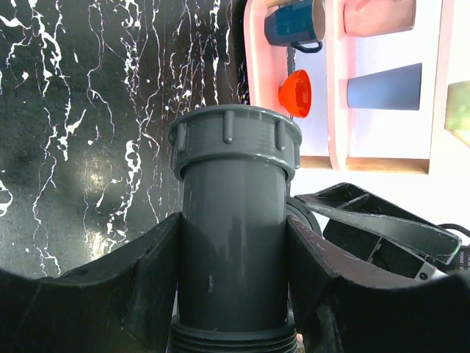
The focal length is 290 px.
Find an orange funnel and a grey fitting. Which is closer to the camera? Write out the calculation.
Orange funnel: pixel (296, 90), depth ≈ 68.2 cm
Grey fitting: pixel (230, 130), depth ≈ 11.8 cm
Comparison: 11.8 < 68.2
Answer: grey fitting
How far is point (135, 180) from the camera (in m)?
0.399
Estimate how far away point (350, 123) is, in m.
0.640
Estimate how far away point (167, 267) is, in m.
0.111
